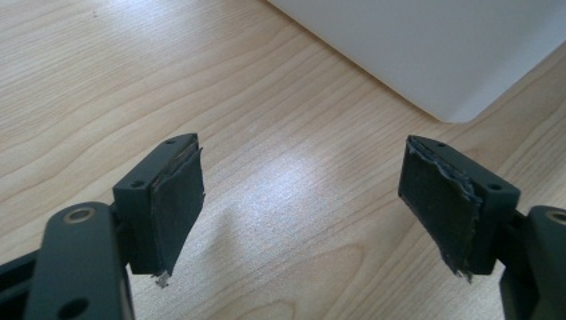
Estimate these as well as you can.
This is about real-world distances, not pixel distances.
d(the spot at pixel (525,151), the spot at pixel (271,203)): 0.138 m.
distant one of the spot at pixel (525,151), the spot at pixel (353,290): The spot at pixel (525,151).
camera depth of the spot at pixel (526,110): 0.165 m.
